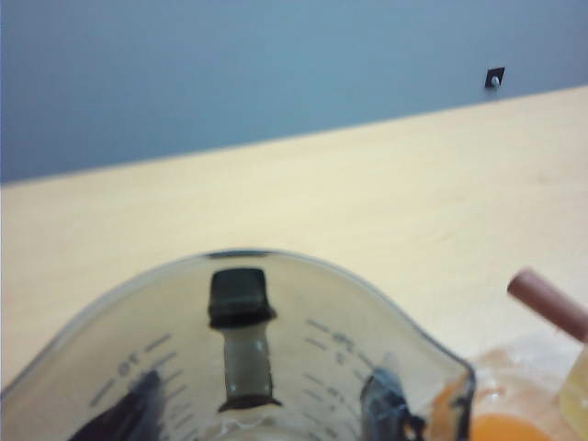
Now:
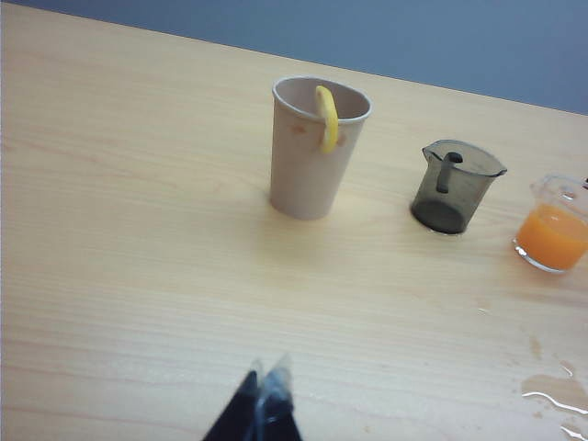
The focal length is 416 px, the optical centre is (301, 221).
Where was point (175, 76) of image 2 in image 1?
out of view
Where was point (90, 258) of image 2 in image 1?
out of view
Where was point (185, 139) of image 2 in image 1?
out of view
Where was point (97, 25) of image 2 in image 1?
out of view
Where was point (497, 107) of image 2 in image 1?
[347, 148]
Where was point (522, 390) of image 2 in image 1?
out of view
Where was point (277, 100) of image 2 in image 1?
out of view
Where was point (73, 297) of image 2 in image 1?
out of view
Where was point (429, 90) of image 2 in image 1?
[254, 156]
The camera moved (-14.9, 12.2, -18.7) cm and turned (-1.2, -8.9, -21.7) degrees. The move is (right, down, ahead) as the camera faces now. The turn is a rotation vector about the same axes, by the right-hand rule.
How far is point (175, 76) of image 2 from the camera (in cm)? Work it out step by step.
Same point in image 1: out of view, so can't triangulate
Estimated depth ≈ 51.8 cm
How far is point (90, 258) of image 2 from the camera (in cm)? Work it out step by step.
Same point in image 1: out of view, so can't triangulate
Estimated depth ≈ 26.5 cm
